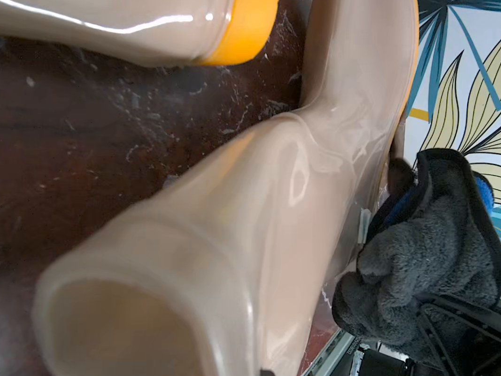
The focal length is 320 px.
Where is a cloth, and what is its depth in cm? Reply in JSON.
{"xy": [431, 249], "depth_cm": 21.3}
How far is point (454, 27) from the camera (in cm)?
56.3
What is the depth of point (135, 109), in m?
0.155
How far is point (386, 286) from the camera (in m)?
0.224
